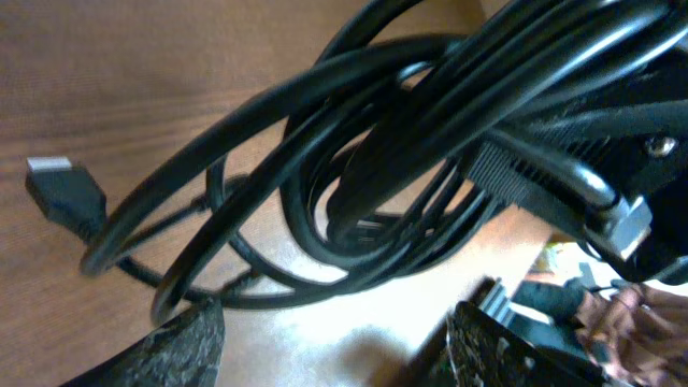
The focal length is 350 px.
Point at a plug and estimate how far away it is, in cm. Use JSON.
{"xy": [68, 195], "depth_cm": 13.5}
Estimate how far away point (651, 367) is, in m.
1.361
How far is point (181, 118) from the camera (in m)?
0.282
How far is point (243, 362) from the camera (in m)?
0.277
